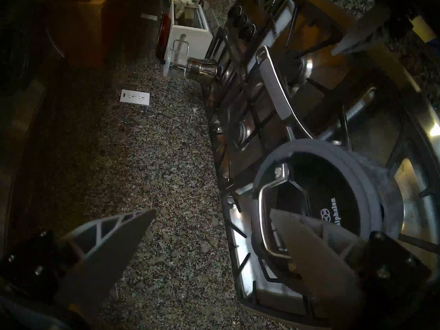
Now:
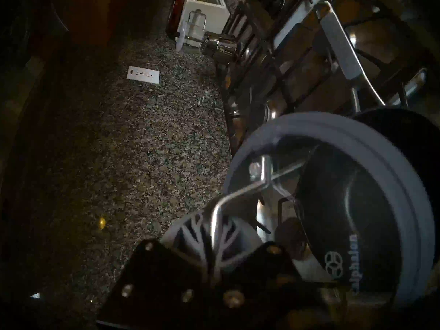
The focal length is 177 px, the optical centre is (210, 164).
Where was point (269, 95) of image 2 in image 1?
[243, 116]
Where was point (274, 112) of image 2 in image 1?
[248, 129]
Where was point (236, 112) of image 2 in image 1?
[219, 129]
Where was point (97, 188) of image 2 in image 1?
[95, 202]
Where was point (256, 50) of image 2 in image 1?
[233, 73]
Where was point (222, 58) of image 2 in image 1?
[204, 81]
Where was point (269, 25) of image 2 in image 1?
[242, 52]
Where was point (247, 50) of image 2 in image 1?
[227, 72]
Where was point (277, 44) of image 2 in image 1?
[249, 69]
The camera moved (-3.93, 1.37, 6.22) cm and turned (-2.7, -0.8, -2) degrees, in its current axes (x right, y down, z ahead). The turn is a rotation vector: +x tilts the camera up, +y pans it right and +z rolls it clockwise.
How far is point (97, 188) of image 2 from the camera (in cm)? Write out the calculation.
In image 1: (95, 202)
Lens distortion: too large to triangulate
Depth by eye ~ 41.1 cm
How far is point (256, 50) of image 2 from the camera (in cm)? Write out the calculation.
In image 1: (233, 73)
Lens distortion: too large to triangulate
Depth by eye ~ 44.0 cm
